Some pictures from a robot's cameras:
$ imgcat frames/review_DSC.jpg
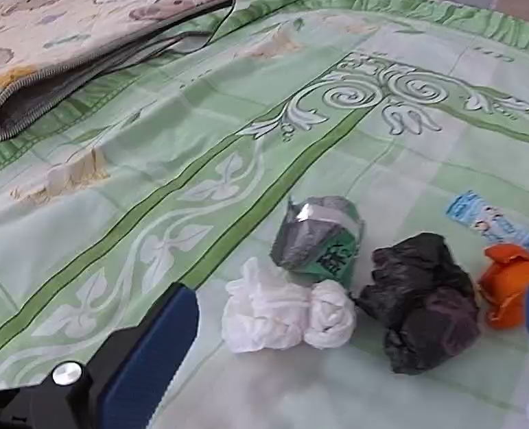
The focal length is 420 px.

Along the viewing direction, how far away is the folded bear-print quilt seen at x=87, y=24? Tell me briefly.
Roughly 25.6 inches from the viewpoint.
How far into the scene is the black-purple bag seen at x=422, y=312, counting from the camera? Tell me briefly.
About 8.7 inches.
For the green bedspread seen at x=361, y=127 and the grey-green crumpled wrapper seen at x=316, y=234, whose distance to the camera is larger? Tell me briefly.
The green bedspread lies farther out.
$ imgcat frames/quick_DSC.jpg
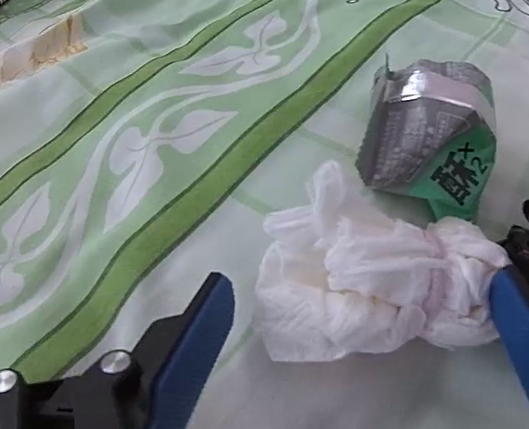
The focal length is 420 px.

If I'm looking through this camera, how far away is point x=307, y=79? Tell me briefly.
The depth is 8.2 inches.
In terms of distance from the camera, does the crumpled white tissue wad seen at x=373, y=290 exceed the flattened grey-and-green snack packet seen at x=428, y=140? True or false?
false
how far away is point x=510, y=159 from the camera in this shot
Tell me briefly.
The camera is 6.5 inches from point x=510, y=159.
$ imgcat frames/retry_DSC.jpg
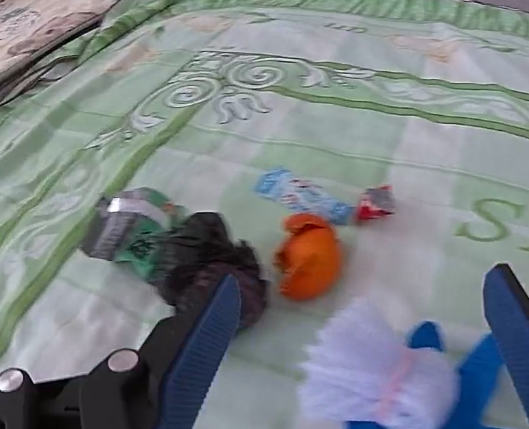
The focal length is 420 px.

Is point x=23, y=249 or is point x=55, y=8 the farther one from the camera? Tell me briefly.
Point x=55, y=8, I'd say.
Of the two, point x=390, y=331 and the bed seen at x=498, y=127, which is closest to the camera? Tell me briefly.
Point x=390, y=331.
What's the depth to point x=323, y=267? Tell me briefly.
10.6 inches.
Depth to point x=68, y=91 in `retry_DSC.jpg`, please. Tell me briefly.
21.8 inches.
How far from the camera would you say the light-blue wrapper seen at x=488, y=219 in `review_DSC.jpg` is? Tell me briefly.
I'd estimate 11.7 inches.
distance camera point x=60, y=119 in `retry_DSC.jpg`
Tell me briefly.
Around 19.7 inches.
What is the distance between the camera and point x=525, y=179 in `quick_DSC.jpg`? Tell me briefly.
Around 6.2 inches.
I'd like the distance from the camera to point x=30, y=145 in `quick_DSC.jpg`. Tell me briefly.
I'd estimate 7.6 inches.
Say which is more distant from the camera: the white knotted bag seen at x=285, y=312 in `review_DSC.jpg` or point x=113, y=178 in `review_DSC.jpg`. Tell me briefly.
point x=113, y=178 in `review_DSC.jpg`
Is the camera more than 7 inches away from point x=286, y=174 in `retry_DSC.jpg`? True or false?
true
